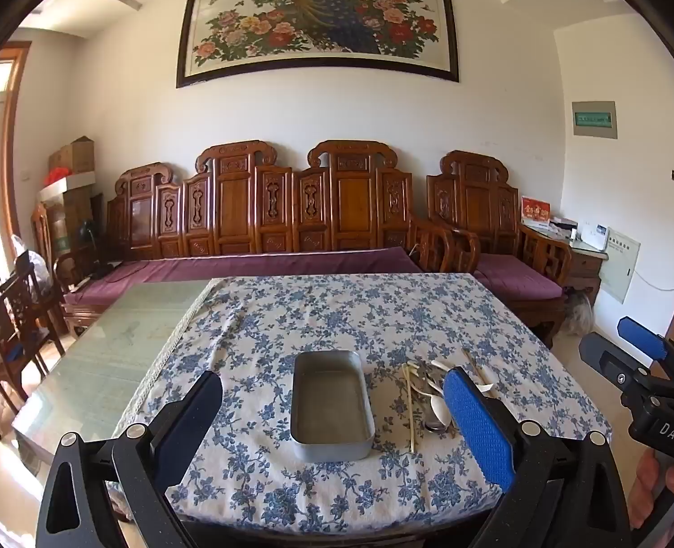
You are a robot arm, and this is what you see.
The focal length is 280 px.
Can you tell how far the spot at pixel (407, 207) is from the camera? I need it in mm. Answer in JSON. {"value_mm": 1596}
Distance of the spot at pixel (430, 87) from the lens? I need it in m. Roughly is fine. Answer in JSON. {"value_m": 1.41}
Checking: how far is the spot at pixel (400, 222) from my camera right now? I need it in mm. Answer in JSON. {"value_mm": 1612}
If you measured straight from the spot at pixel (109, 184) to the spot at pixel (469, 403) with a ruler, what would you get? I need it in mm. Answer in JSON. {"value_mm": 2367}
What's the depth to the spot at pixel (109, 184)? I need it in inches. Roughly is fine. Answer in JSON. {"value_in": 58}
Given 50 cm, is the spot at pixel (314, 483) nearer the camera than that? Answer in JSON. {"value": true}
